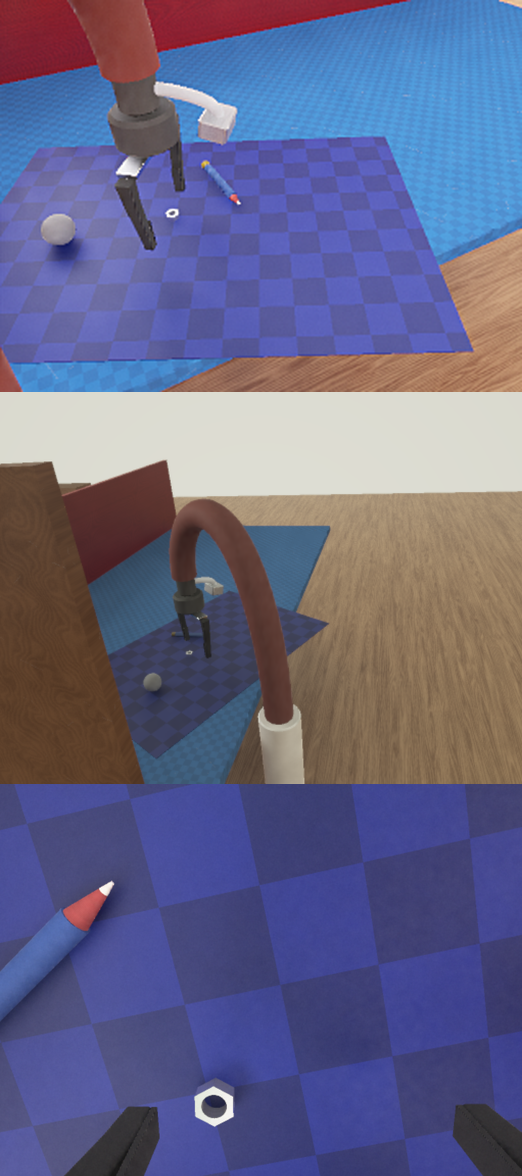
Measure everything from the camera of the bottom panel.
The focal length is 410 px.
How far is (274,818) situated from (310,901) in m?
0.034

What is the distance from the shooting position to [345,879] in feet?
0.524

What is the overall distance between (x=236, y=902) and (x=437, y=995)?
9.0 centimetres

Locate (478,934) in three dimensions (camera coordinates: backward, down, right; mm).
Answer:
(-164, -18, 87)

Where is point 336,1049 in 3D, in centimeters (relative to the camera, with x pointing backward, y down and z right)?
(-17.5, 3.0, 3.2)

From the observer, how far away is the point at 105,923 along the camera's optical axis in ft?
0.537

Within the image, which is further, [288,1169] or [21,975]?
[288,1169]

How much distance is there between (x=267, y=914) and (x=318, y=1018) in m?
0.048

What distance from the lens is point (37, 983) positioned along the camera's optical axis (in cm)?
16.1

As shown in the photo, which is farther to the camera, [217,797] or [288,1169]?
[288,1169]

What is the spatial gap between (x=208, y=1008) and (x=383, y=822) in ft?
0.327

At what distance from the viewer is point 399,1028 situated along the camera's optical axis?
172 millimetres

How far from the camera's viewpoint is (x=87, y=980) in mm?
169

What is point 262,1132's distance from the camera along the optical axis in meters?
0.183

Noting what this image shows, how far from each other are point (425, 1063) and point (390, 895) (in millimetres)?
73

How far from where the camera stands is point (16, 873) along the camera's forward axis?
0.160m

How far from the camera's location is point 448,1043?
0.174 m

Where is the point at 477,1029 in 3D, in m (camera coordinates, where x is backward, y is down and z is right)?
(-0.172, 0.020, 0.091)

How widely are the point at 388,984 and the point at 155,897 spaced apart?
0.100 metres

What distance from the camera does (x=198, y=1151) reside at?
185 millimetres
